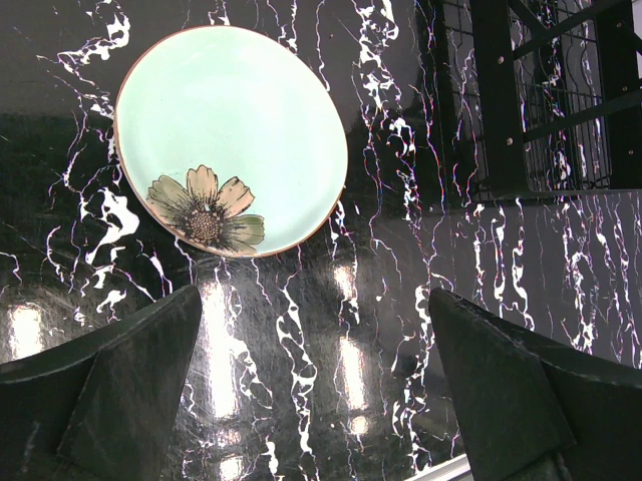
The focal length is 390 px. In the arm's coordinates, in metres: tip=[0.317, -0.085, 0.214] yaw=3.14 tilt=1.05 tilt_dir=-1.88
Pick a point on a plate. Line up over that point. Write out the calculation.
Plate: pixel (233, 149)
Spot straight below the gripper: (204, 289)
Gap right in the picture ≈ 0.017 m
Gap up in the picture ≈ 0.121 m
Picture right, in the arm's axes = (cos(yaw), sin(yaw)) = (cos(3.14), sin(3.14)) = (-1.000, 0.002)
Picture up, in the arm's axes = (-sin(yaw), cos(yaw)) = (-0.002, -1.000)
Move = gap right · picture right + gap up · picture up = 0.017 · (-1.000, 0.002) + 0.121 · (-0.002, -1.000) = (-0.017, -0.121) m
Goal = tip + move = (0.317, -0.085) + (-0.017, -0.121) = (0.300, -0.206) m
Distance to move = √((-0.017)² + (-0.121)²) = 0.122 m
Lined up before the move (within 0.02 m)? 0.122 ≥ 0.02, so no
